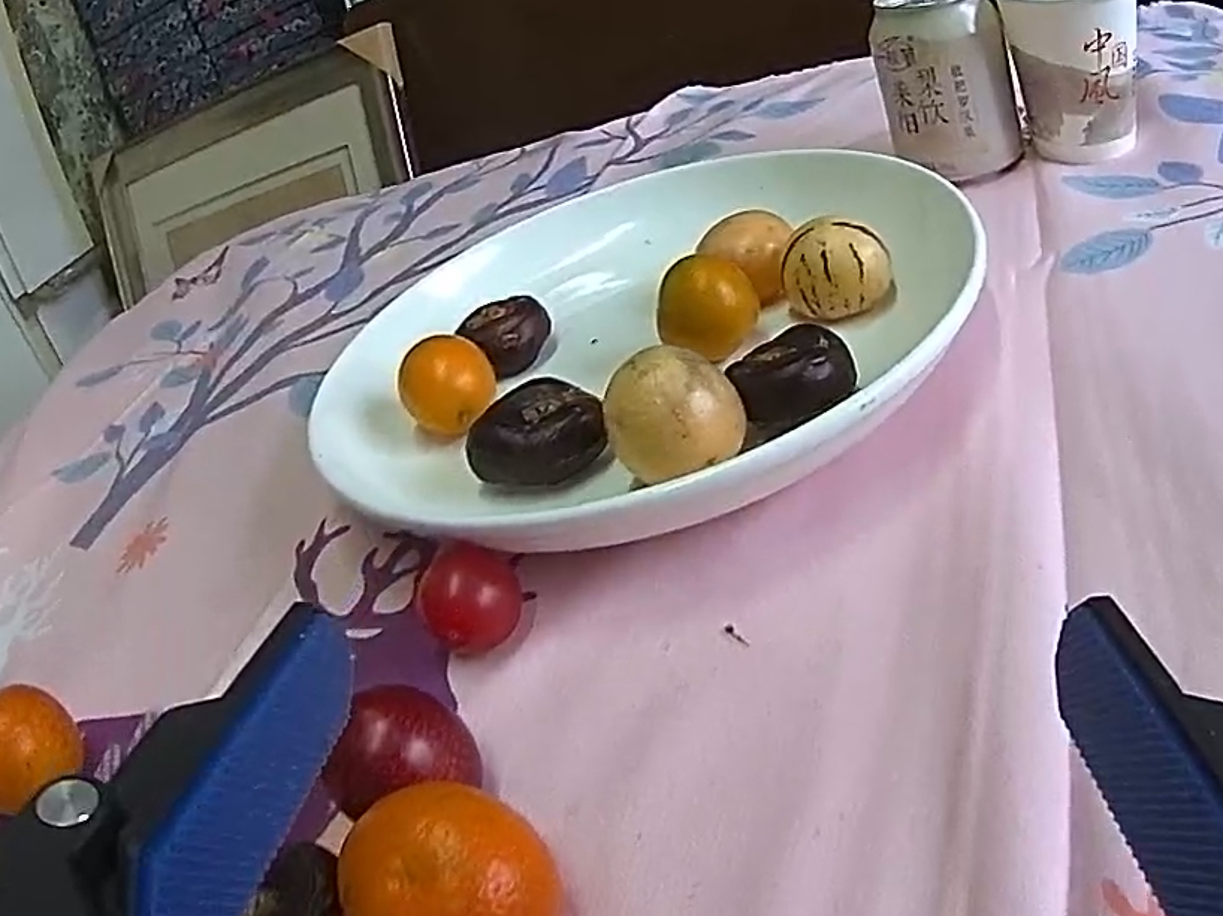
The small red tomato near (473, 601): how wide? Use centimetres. 2.9
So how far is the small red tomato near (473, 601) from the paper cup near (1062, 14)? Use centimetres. 32.9
